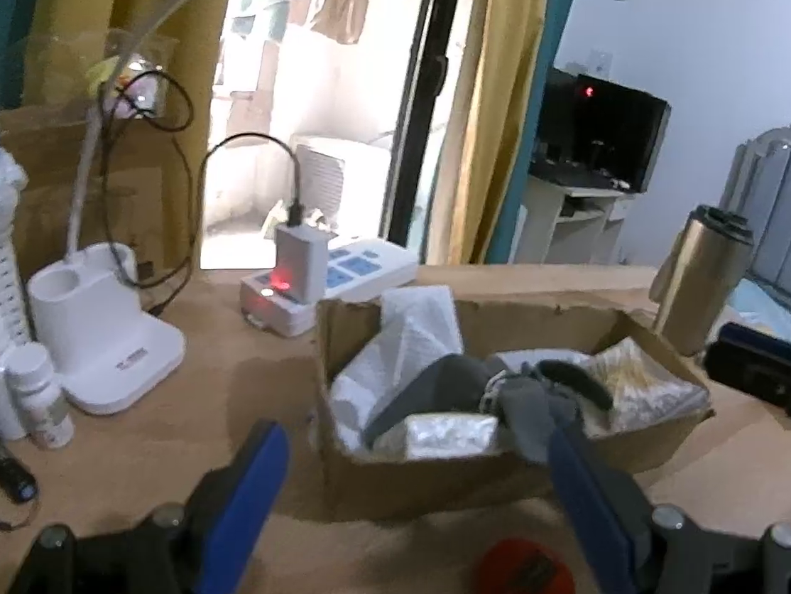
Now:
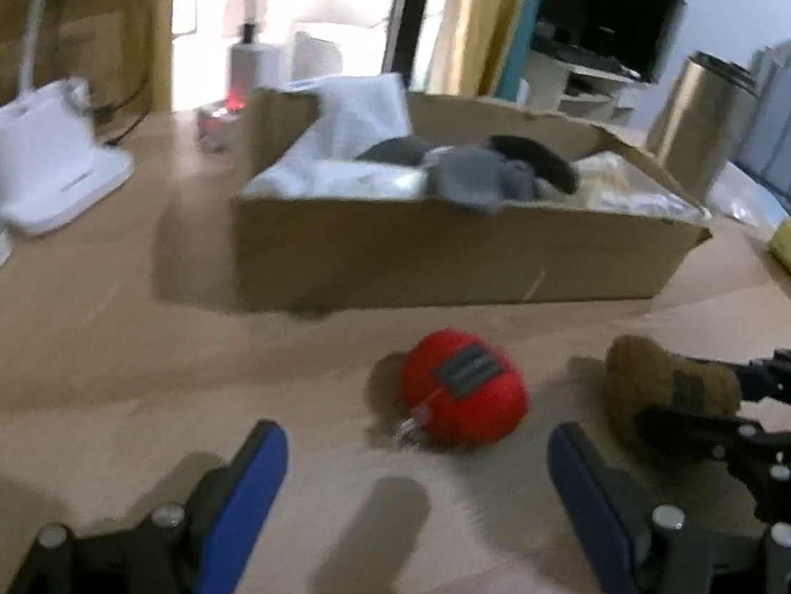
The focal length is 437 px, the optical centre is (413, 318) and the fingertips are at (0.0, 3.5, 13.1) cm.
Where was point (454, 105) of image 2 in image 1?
[495, 310]
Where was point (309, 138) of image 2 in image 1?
[372, 352]
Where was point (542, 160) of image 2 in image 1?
[581, 381]
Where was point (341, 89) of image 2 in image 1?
[401, 305]
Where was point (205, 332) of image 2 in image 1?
[303, 542]
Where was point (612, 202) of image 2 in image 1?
[633, 398]
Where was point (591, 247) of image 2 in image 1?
[620, 448]
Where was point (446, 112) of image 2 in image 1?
[488, 318]
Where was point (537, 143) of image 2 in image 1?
[577, 368]
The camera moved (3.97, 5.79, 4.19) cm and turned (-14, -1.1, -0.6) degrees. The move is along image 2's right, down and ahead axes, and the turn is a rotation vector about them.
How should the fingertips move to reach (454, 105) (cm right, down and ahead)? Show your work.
Match in image 1: (495, 310)
Lens distortion: too large to triangulate
Depth ≈ 25.9 cm
Right of the camera ≈ 2.7 cm
Down from the camera ≈ -13.9 cm
Offset = (right, down, depth) − fingertips = (2.7, -13.9, 25.9) − (0.0, 3.5, 13.1) = (2.7, -17.4, 12.8) cm
Between the fingers? no
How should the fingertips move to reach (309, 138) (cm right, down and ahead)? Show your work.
Match in image 1: (372, 352)
Lens distortion: too large to triangulate
Depth ≈ 23.3 cm
Right of the camera ≈ -6.0 cm
Down from the camera ≈ -10.4 cm
Offset = (right, down, depth) − fingertips = (-6.0, -10.4, 23.3) − (0.0, 3.5, 13.1) = (-6.0, -13.9, 10.2) cm
Between the fingers? no
